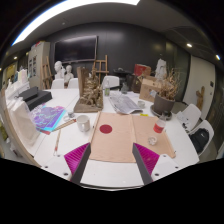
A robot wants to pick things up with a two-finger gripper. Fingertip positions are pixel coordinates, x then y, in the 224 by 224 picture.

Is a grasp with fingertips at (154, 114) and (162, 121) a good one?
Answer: No

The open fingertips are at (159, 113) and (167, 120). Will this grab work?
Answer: Yes

